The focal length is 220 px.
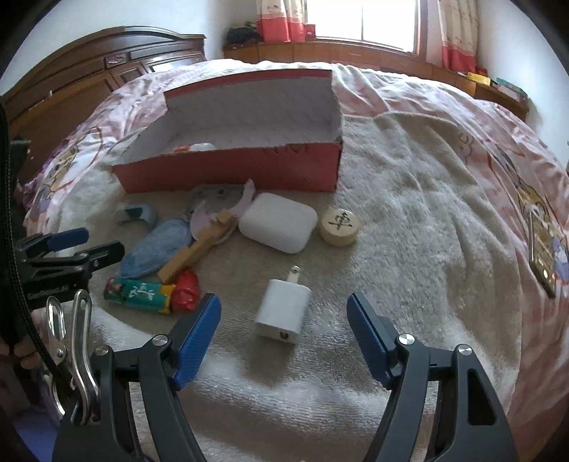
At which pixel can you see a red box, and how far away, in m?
(231, 171), 0.194 m

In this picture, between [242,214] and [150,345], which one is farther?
[242,214]

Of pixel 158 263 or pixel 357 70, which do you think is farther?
pixel 357 70

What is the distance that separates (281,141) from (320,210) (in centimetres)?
13.2

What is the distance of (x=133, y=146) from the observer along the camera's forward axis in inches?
9.41

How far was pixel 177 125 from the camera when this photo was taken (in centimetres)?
32.4

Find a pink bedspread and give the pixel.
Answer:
(445, 107)

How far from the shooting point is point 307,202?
7.74 inches

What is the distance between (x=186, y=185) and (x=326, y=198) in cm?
14.9

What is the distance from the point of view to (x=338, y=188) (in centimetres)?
20.6

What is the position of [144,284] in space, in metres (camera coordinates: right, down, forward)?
(-0.109, 0.035, 0.144)

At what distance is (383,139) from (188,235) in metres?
0.274

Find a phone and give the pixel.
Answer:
[544, 245]

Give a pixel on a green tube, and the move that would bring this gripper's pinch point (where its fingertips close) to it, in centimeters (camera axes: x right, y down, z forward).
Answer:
(141, 290), offset (-11.2, 0.2, 1.1)

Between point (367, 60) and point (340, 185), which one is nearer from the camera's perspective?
point (340, 185)

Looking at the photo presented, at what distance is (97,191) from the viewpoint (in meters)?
0.255

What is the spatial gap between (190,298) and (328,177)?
0.151 meters

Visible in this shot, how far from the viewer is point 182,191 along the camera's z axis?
22.3 centimetres

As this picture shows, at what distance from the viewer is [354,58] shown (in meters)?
1.582

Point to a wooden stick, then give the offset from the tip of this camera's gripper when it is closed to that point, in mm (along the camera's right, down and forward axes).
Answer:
(192, 254), offset (-70, -25, 26)

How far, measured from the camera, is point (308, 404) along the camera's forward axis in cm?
9.6

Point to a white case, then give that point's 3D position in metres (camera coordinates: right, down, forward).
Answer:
[278, 227], at (-0.004, -0.008, 0.158)

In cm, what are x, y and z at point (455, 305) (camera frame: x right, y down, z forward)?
(13.2, 5.0, 12.5)
